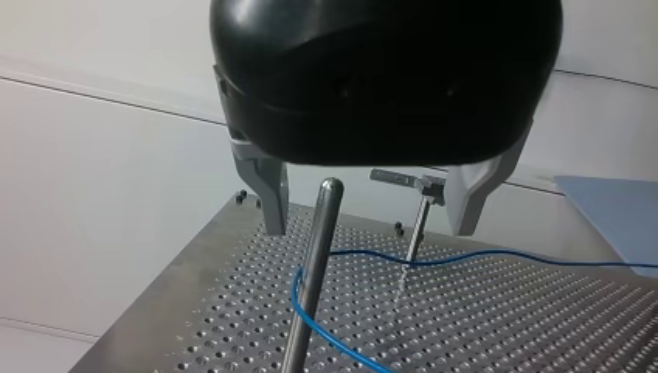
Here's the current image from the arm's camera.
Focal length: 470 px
(1) how far behind the upright metal post at (315, 264), depth-wise, is the perforated table at (545, 327)? Measure in cm. Just the number.
Solution: 25.5
(2) From the camera's point of view, how much farther is point (264, 319) than point (329, 218)? Measure in cm. Just the number.
Solution: 16.1
(3) Point (559, 73) is less than 68 centimeters from camera, true? (yes/no)
Solution: no
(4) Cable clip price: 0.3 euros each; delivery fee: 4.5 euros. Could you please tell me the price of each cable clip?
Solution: Each cable clip costs 0.3 euros.
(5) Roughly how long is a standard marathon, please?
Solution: About 42.2 kilometres
(6) how far away is the upright metal post at (315, 264) from the perforated table at (545, 327)
Measure in cm. Just the number.
Solution: 35.6
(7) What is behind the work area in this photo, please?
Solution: There is a plain, pale wall or panel behind it.
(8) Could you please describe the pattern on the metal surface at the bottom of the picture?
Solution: It is covered with a regular grid of small round holes.
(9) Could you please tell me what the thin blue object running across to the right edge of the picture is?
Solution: It is a blue cable.
